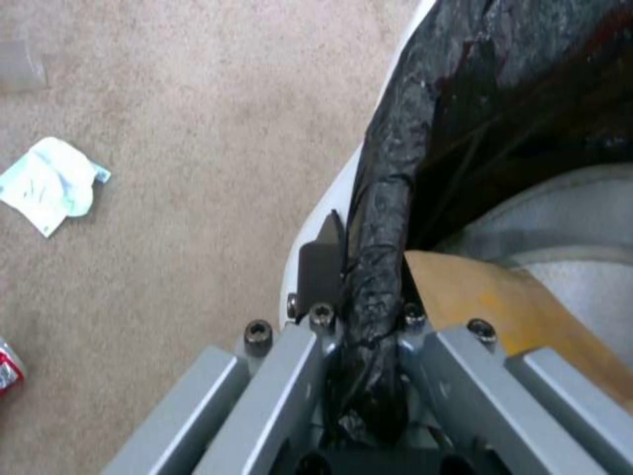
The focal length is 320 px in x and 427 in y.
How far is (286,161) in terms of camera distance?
557mm

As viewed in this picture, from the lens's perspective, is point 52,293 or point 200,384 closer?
point 200,384

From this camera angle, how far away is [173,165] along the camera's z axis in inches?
19.81

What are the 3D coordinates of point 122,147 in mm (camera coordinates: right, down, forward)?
(-295, -104, 495)

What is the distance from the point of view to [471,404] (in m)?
0.073

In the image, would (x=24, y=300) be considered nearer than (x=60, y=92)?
Yes

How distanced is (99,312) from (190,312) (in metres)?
0.108

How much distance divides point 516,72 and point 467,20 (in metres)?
0.026

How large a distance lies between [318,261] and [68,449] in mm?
397

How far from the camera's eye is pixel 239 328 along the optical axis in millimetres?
438

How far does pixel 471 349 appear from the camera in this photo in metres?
0.080

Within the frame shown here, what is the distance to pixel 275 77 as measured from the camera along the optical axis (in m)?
0.623

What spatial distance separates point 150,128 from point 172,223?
13.8cm

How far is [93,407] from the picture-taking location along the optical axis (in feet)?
1.208

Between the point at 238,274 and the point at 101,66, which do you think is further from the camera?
the point at 101,66

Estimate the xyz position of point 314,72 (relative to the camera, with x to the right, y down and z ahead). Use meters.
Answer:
(-0.002, -0.251, 0.654)

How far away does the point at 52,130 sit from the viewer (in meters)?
0.477

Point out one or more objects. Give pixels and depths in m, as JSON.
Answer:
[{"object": "floor", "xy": [198, 132], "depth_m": 0.536}, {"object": "crumpled tissue", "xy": [49, 181], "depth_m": 0.432}]
